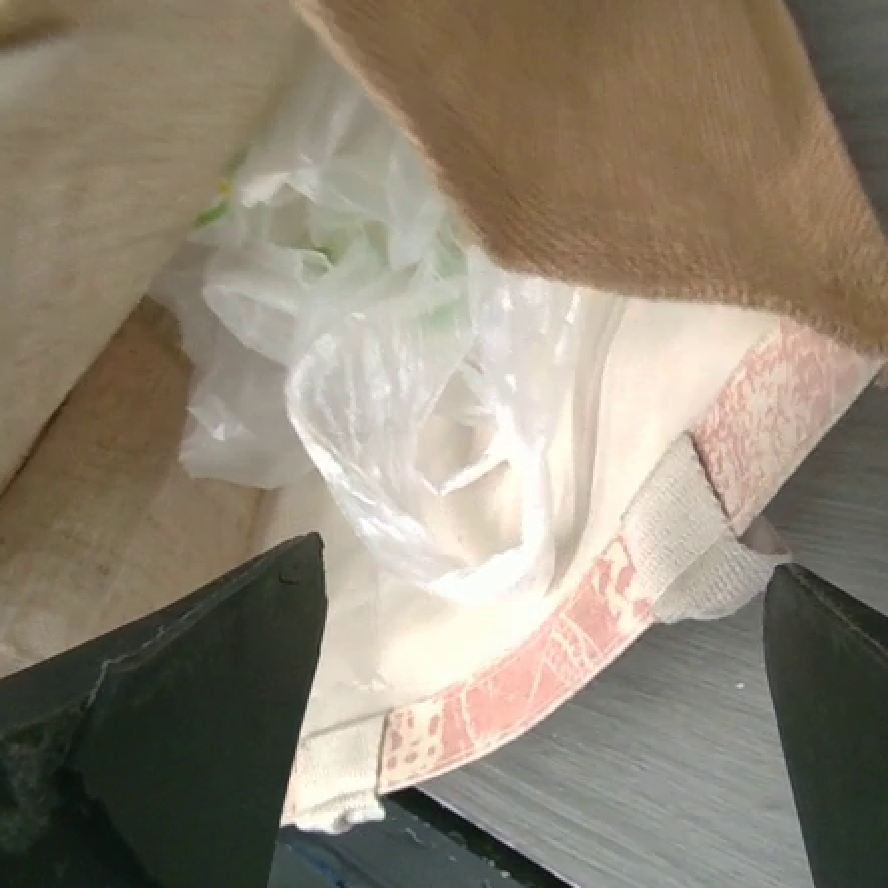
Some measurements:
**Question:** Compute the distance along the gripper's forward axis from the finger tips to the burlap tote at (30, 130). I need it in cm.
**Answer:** 9.8

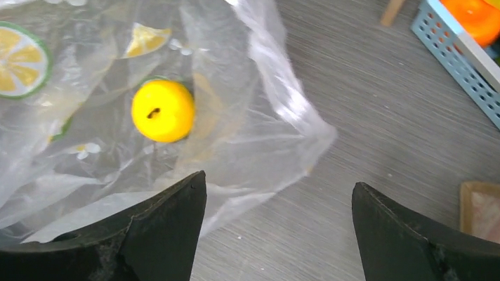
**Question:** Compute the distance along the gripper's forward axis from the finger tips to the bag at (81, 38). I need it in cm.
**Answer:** 16.8

